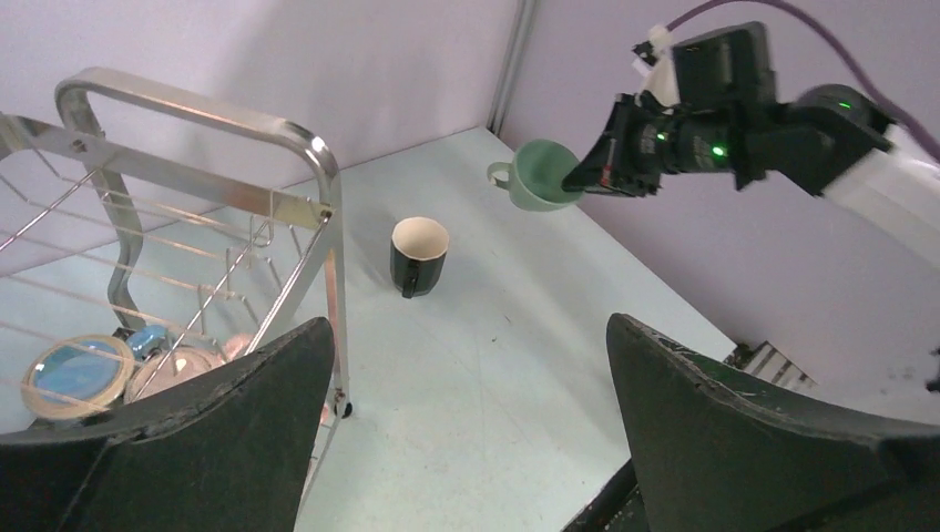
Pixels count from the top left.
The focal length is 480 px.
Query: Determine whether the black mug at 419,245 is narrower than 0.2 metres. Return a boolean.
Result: True
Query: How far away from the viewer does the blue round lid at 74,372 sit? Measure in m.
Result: About 0.430 metres
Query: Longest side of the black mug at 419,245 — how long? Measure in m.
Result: About 0.118 metres
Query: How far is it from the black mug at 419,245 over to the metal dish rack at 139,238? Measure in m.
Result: About 0.360 metres
